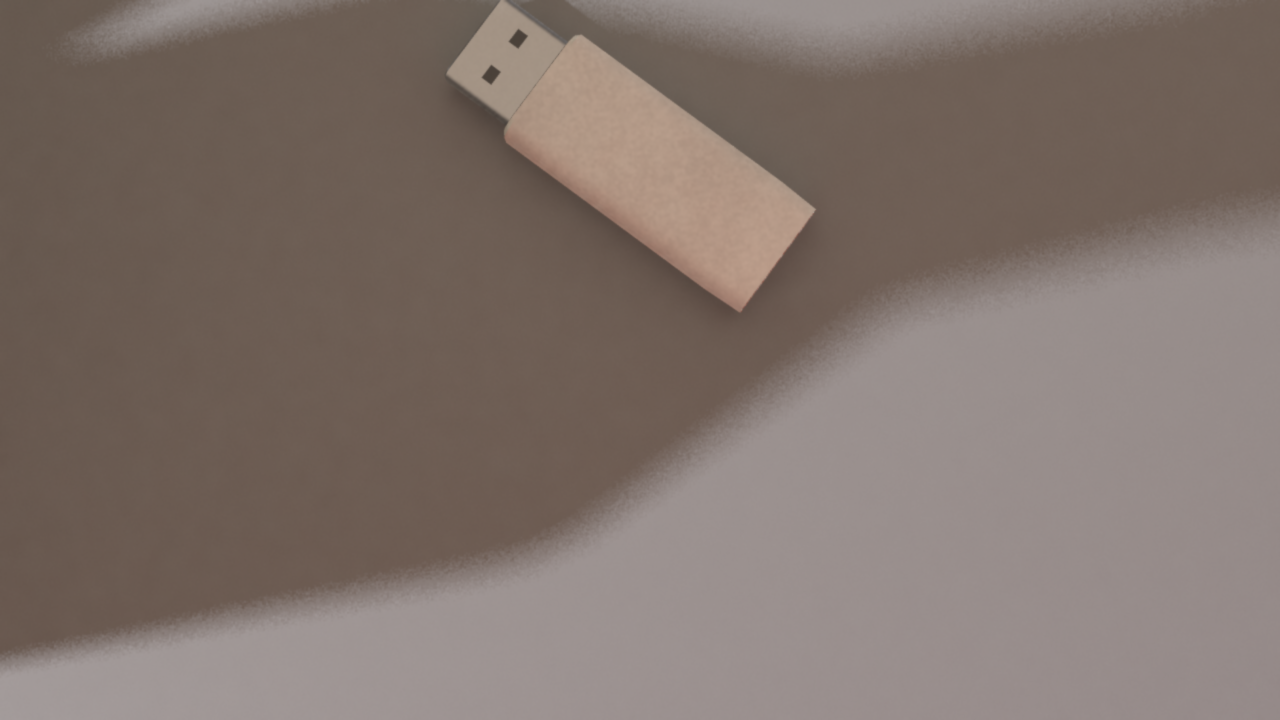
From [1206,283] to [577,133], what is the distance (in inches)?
3.61

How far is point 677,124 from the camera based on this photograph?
0.34 metres

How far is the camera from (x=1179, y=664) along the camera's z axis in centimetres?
34.8

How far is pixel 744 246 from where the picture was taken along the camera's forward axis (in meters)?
0.34

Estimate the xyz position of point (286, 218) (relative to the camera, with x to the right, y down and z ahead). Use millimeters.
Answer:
(-50, -20, 352)

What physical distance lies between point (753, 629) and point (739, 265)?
51 millimetres

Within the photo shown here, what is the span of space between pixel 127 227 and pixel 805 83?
0.323ft

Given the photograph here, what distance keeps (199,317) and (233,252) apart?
0.01m

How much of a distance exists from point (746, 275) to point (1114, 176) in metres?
0.06

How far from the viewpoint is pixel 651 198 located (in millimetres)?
343

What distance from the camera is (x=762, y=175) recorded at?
1.126 ft

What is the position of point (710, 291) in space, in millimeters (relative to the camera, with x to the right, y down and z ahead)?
(10, -10, 347)

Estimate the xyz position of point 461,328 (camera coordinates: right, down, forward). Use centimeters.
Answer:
(-2.5, -0.4, 35.1)

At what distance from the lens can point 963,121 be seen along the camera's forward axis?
0.35 meters

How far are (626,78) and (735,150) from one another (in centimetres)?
1.8

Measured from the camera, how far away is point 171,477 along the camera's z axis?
35.0 centimetres

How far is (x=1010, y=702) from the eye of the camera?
34.8 centimetres

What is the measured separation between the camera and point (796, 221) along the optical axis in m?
0.34
